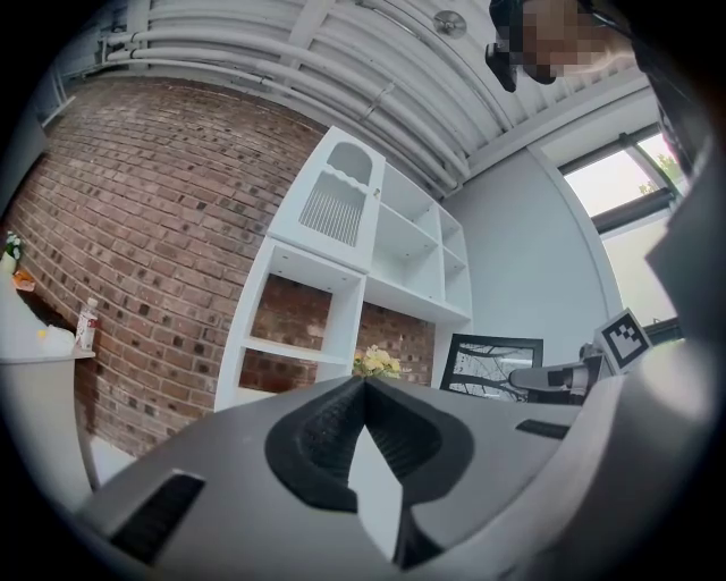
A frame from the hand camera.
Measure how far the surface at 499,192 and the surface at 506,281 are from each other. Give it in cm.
About 82.7 cm.

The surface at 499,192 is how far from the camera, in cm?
About 110.7 cm.

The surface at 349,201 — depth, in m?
About 0.531 m.

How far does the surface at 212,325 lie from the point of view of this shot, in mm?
About 488 mm.

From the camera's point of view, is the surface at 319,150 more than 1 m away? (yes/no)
No.

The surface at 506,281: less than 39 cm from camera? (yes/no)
No.

